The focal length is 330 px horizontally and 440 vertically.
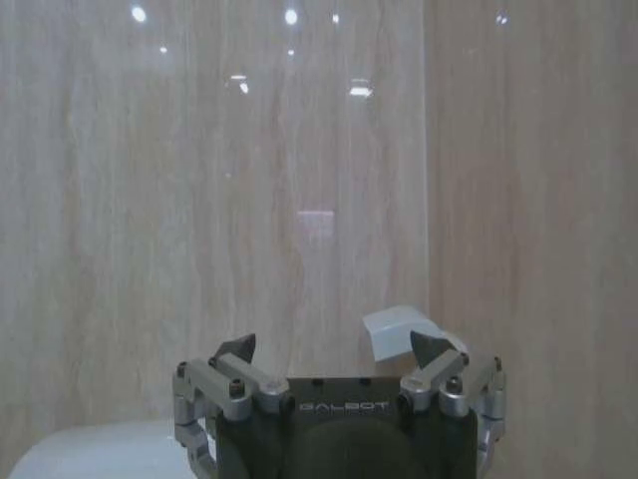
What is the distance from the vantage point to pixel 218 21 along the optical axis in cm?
61.9

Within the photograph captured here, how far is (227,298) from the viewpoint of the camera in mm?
596

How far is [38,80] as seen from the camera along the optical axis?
59.3 cm

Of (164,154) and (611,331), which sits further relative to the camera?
(164,154)

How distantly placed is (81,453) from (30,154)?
427mm

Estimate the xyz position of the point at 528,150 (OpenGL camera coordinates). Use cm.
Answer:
(23.7, 8.1, -36.9)

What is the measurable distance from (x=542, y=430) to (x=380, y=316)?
24.5 centimetres

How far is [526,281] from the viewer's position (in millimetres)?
379

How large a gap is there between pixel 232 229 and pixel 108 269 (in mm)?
233

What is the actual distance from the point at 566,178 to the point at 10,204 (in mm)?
846

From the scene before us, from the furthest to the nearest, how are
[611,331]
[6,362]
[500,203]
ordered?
1. [6,362]
2. [500,203]
3. [611,331]

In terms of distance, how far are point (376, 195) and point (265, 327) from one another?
277 mm

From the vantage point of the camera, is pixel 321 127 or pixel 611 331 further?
pixel 321 127

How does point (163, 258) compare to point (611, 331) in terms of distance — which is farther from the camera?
point (163, 258)

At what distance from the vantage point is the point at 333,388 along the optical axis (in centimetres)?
12.4

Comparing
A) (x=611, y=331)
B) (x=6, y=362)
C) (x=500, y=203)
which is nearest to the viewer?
(x=611, y=331)

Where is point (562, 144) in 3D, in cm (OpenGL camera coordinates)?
(24.0, 7.5, -32.1)

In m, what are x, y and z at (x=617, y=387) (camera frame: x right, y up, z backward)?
(0.249, -0.091, -0.271)

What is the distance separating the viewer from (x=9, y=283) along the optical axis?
572 millimetres

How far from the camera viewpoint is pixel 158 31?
610mm

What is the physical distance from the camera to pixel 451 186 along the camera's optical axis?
1.850 feet

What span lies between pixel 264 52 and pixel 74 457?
22.37 inches

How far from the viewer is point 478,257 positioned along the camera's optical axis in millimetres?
482
